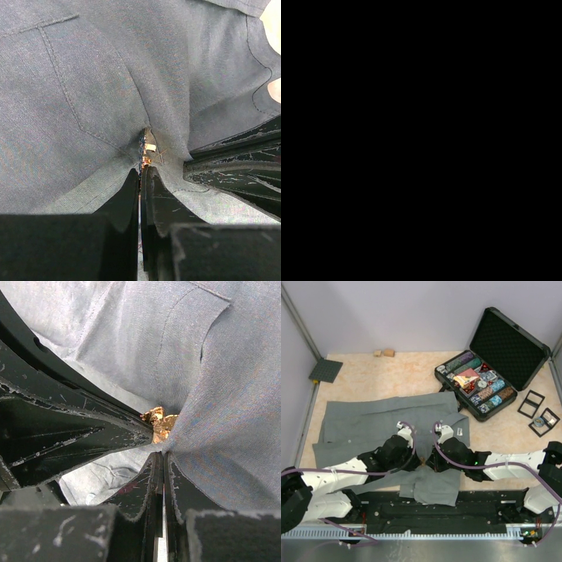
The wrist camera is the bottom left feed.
The sideways correction needed to align the end effector with the brooch at [158, 423] is 0.3 cm left.
